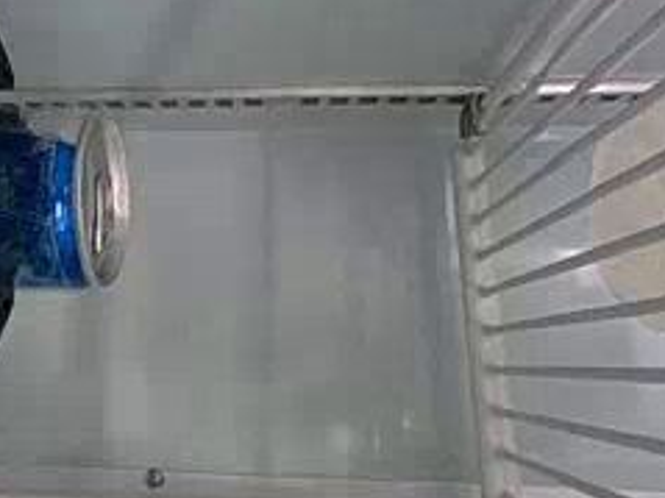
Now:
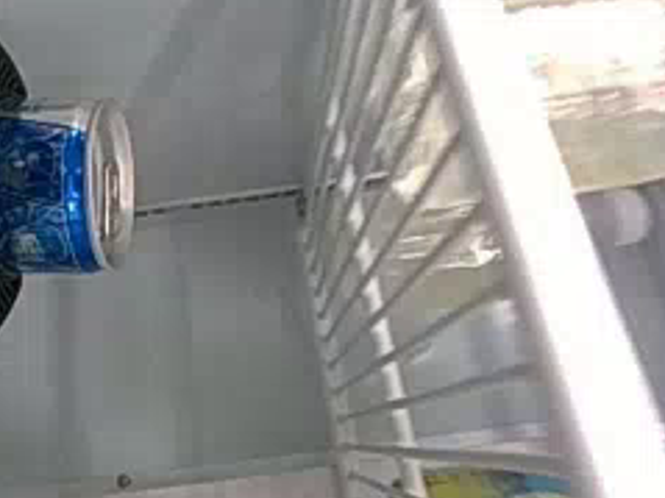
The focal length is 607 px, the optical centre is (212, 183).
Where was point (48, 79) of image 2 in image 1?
out of view
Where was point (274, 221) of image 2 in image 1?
[418, 140]
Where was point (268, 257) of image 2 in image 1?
[403, 191]
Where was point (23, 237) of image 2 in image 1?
moved
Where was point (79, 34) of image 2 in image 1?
out of view
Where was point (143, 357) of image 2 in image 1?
[203, 308]
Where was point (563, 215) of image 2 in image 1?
out of view
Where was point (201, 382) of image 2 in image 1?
[283, 357]
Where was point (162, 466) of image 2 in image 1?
[213, 465]
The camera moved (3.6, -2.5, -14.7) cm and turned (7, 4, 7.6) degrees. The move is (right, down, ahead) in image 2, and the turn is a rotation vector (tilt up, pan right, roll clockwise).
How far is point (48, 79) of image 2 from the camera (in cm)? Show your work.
Same point in image 1: out of view, so can't triangulate
Estimated depth ~ 28.9 cm
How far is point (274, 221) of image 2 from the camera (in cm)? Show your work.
Same point in image 1: (418, 140)
Lens distortion: small
Without the rotation = (418, 140) rotated by (-7, -4, -7.6) degrees = (369, 191)
Parallax in x = 369 - 274 = 95 px
Pixels from centre = 369 - 212 = 157 px
Depth = (focal length * move right - pixels from centre * move ahead) / parallax = (607 * 3.6 - 157 * (-14.7)) / 95 = (2185.2 - (-2307.9)) / 95 = 4493.1 / 95 = 47.3 cm
